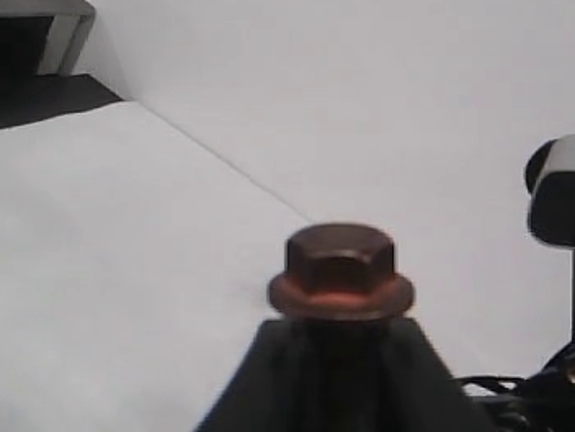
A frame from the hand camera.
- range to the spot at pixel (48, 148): 0.683 metres
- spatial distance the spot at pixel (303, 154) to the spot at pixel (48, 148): 0.230 metres
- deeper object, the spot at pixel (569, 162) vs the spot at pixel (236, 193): the spot at pixel (236, 193)
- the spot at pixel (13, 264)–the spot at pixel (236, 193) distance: 0.260 metres
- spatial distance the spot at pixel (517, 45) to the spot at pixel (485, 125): 0.073 metres
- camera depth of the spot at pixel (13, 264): 0.554 metres
